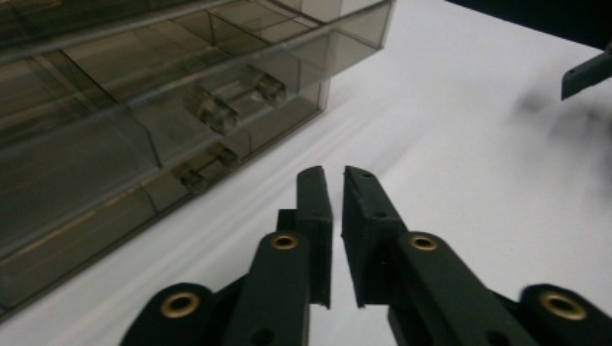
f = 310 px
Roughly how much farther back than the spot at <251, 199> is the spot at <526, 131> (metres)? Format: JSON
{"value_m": 0.077}
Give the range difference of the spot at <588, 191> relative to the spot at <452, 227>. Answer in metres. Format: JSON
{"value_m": 0.033}
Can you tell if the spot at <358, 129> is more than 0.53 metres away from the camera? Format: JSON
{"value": false}
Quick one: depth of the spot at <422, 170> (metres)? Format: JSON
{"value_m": 0.230}
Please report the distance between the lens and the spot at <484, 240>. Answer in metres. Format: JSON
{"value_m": 0.193}
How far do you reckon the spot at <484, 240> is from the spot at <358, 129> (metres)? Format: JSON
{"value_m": 0.121}
